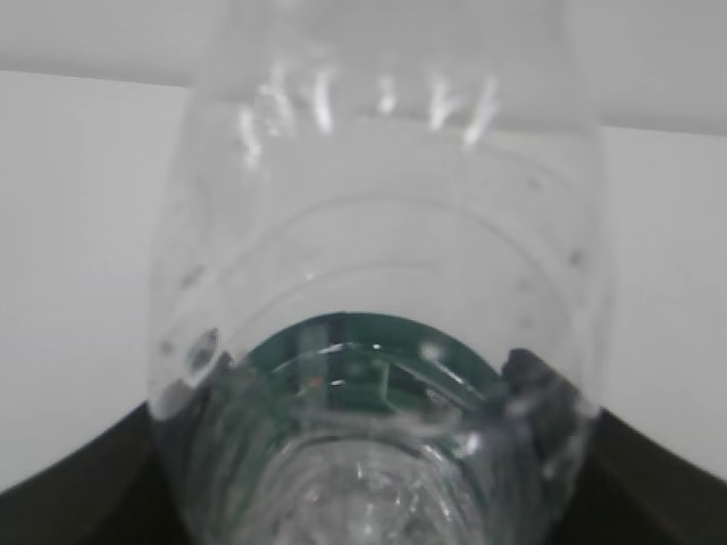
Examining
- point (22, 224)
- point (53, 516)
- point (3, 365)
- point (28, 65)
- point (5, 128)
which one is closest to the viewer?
point (53, 516)

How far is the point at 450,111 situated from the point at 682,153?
0.482ft

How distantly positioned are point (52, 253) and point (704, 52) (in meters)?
0.403

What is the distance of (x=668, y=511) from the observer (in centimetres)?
6.6

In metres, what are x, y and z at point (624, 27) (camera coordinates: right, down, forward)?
(0.167, -0.145, 0.364)

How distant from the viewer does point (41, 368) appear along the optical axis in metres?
0.204

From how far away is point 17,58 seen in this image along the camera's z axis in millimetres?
432

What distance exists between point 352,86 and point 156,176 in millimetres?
150

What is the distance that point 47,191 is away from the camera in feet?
0.964

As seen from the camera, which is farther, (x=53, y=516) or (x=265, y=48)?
(x=265, y=48)

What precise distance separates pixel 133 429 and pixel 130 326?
0.150m

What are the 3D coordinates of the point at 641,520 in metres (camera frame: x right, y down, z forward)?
(0.034, 0.033, 0.068)

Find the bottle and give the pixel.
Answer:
(386, 283)

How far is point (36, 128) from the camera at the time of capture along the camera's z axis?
34.7cm

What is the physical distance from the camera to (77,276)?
244 mm

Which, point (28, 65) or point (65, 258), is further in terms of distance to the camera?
point (28, 65)

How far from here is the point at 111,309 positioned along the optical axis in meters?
0.229

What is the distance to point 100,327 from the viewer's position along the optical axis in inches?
8.71
